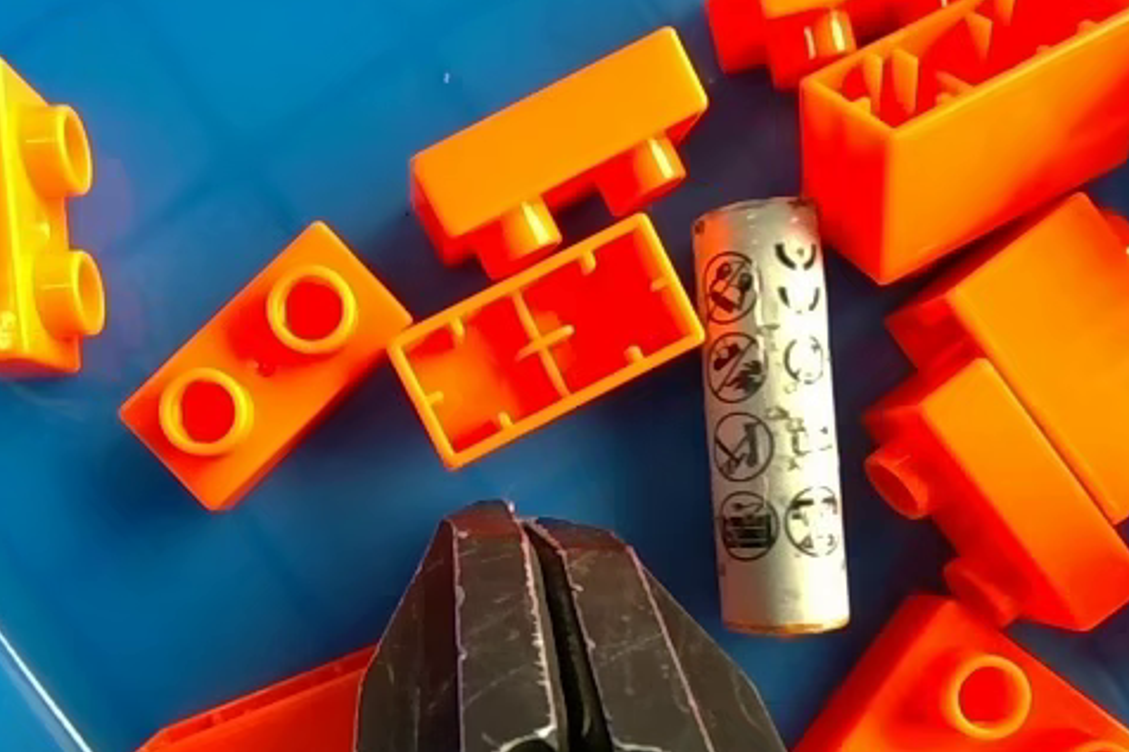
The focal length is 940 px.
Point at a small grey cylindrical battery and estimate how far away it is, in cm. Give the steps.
Location: (772, 413)
Edge pixels: (754, 202), (787, 635)
Span in pixels = sqrt((787 - 754)**2 + (635 - 202)**2) = 434 px
True span ~ 4.7 cm
Distance = focal length * true span / span in pixels = 940 * 4.7 / 434 = 10.2 cm
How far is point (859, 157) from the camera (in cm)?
9.5
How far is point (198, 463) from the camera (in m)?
0.10
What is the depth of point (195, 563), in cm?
11.1
